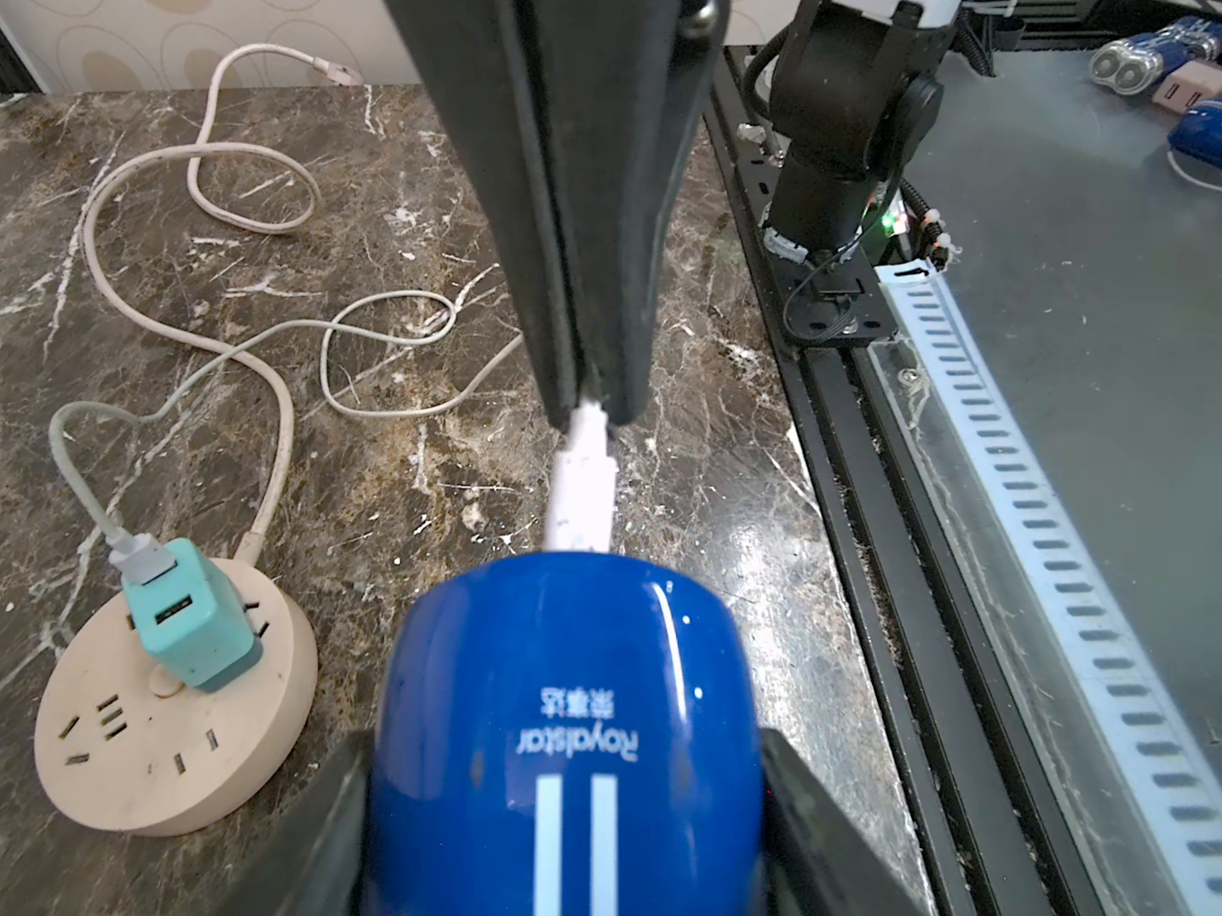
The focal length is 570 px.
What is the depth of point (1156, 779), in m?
0.239
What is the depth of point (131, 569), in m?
0.204
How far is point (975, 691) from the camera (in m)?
0.267
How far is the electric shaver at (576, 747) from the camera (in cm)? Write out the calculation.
Physical size ~ 5.4 cm
Opposite edges: (375, 747), (760, 747)
Apparent size = 760 - 375 = 385 px
Depth = focal length * physical size / apparent size = 570 * 5.4 / 385 = 8.0 cm
